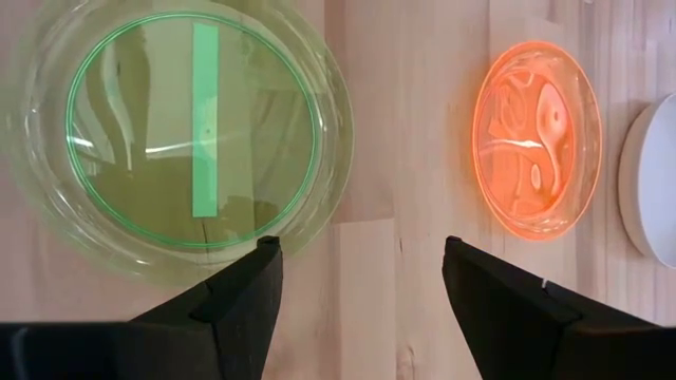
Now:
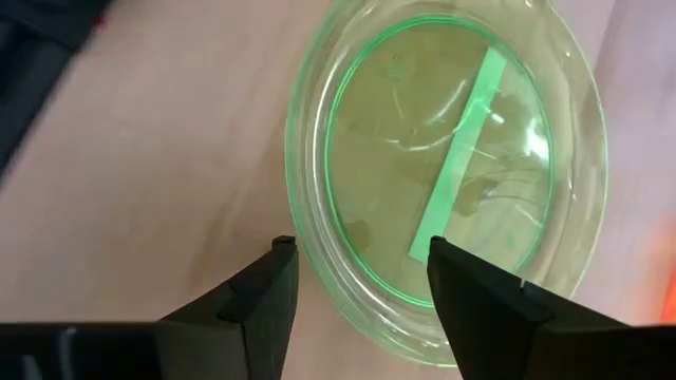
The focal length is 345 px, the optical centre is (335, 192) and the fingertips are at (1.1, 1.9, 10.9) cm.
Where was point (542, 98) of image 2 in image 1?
[278, 33]
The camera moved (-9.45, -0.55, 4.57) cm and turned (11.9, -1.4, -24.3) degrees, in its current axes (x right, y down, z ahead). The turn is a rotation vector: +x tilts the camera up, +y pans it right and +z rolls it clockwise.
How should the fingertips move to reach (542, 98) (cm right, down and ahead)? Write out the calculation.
In image 1: (278, 33)
Lens distortion: small
Without the rotation = (278, 33) rotated by (-11.9, 1.4, 24.3) degrees = (341, 105)
Parallax in x = 341 − 542 = -201 px
Pixels from centre = 341 − 335 = 6 px
Depth = (focal length × move right − pixels from centre × move ahead) / parallax = (345 × (-9.45) − 6 × 4.57) / (-201) = (-3260.25 − 27.42) / (-201) = -3287.67 / (-201) = 16.4 cm
Right of the camera ≈ 10.0 cm
Down from the camera ≈ -4.5 cm
From the fingertips = (right, down, depth) − fingertips = (10.0, -4.5, 16.4) − (1.1, 1.9, 10.9) = (8.9, -6.4, 5.5) cm
Between the fingers? no
